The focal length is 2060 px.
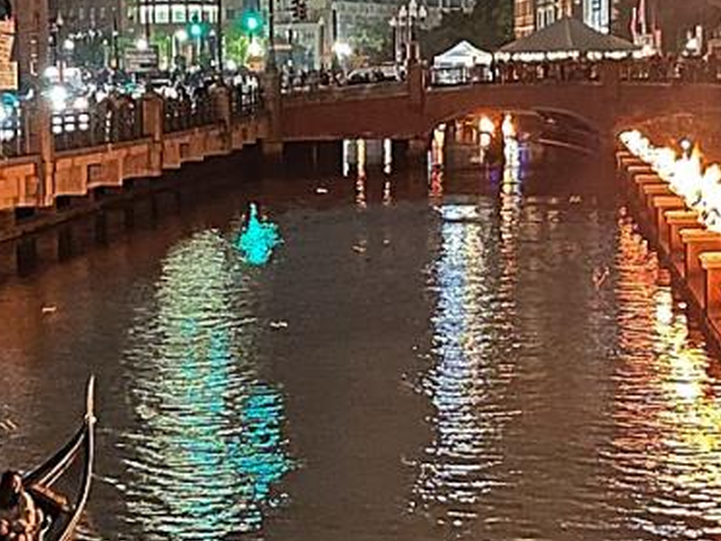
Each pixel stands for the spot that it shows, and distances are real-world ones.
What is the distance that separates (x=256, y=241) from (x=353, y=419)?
96.8ft

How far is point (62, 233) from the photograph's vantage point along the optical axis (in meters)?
60.2

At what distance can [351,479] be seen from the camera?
2473cm

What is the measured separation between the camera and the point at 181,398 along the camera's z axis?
30822mm

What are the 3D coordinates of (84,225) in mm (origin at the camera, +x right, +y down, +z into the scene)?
(-8334, -1340, 62830)

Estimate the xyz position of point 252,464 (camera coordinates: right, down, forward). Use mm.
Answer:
(-1336, 2415, 25738)

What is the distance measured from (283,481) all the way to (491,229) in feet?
121

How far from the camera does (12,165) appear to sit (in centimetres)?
5728

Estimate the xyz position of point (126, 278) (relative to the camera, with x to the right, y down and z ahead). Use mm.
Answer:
(-5438, 186, 48421)

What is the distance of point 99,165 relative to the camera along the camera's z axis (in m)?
67.1

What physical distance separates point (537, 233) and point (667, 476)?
116 ft

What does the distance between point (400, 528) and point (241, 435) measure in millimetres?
6022

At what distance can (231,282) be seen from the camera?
47129 millimetres

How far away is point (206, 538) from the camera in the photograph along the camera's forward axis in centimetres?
2185

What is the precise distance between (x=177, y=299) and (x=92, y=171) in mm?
23192

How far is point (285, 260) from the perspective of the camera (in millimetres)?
52038

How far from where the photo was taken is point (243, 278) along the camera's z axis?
4800 cm

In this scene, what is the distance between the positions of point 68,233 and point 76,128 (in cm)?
668
